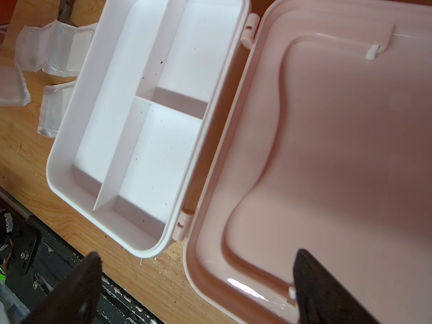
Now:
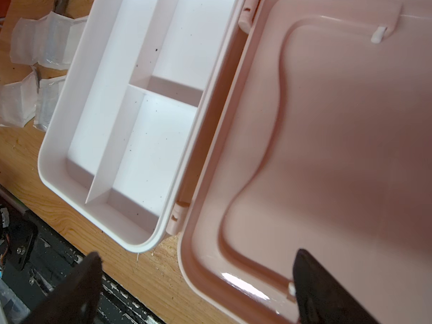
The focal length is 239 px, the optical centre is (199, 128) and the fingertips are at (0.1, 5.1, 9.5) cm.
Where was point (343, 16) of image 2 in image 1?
[339, 34]
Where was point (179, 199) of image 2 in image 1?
[185, 207]
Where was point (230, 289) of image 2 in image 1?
[233, 293]
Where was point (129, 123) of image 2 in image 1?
[135, 133]
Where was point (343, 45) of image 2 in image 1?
[339, 61]
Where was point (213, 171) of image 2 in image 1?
[217, 179]
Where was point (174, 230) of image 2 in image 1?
[179, 237]
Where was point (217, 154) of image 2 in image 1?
[221, 162]
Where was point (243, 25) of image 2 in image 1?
[245, 42]
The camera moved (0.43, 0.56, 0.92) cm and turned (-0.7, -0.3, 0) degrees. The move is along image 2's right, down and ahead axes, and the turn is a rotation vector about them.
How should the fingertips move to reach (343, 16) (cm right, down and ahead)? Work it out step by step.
In image 1: (339, 34)
Lens distortion: small, but non-square pixels can throw off triangulation
Depth by eye ≈ 16.2 cm
Right of the camera ≈ 9.8 cm
Down from the camera ≈ -7.0 cm
From the fingertips = (right, down, depth) − fingertips = (9.8, -7.0, 16.2) − (0.1, 5.1, 9.5) = (9.7, -12.1, 6.7) cm
If I closed now, would that point be between the fingertips? no
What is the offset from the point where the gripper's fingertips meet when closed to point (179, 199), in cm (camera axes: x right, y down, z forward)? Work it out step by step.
In image 1: (185, 207)
Lens distortion: small
With the camera's turn undone = (185, 207) rotated by (0.7, 0.3, 0) degrees = (186, 204)
Shift in x = 186 − 179 = 7 px, too small to triangulate
Depth by eye ≈ 18.2 cm
Right of the camera ≈ -1.5 cm
Down from the camera ≈ 5.1 cm
From the fingertips = (right, down, depth) − fingertips = (-1.5, 5.1, 18.2) − (0.1, 5.1, 9.5) = (-1.6, 0.0, 8.7) cm
If I closed now, would that point be between the fingertips? no
